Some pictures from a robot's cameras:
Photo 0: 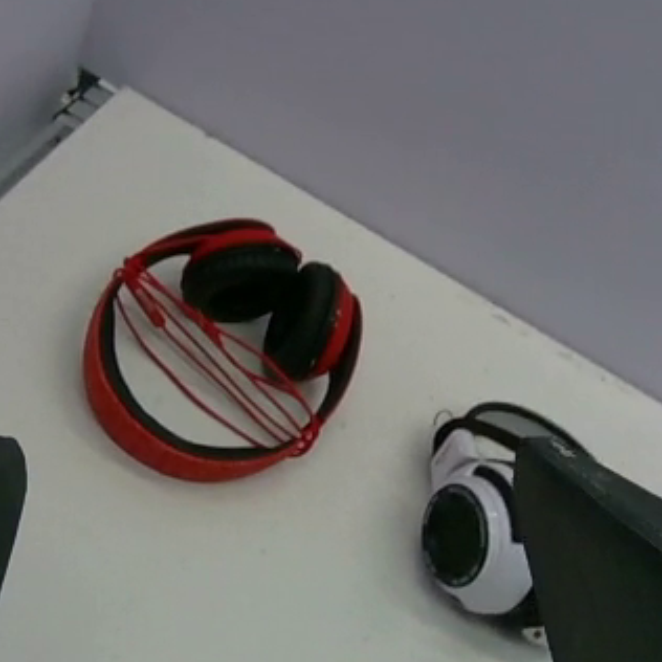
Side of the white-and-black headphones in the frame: right.
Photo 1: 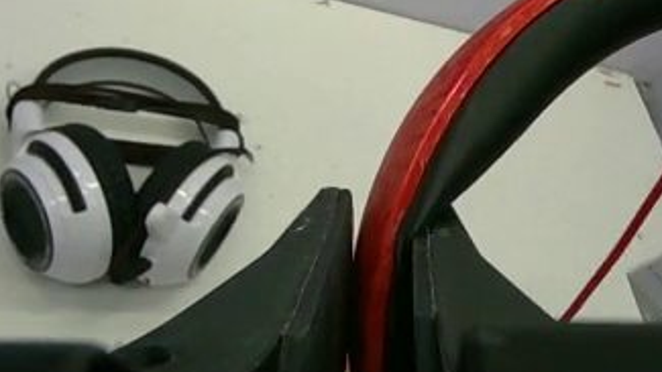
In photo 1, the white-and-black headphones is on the left.
